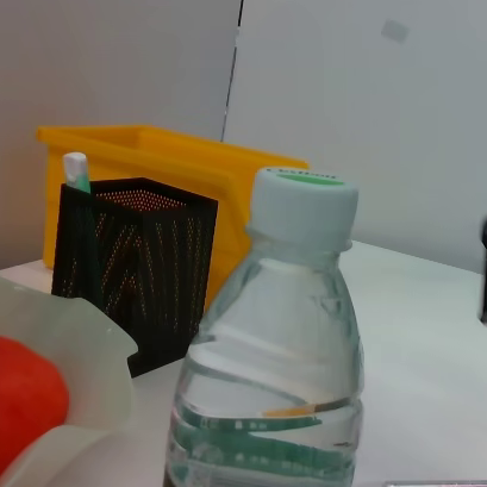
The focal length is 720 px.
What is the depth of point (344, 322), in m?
0.22
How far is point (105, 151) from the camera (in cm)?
56.3
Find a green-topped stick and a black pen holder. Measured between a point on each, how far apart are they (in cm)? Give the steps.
Green-topped stick: pixel (77, 168), depth ~ 45.1 cm
Black pen holder: pixel (135, 261), depth ~ 43.1 cm
Difference across the image ~ 6.9 cm
Depth difference = 45.1 - 43.1 = 2.0 cm
Total distance = sqrt(difference across the image**2 + depth difference**2) = sqrt(6.9**2 + 2.0**2) = 7.2 cm
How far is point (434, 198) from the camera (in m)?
0.89
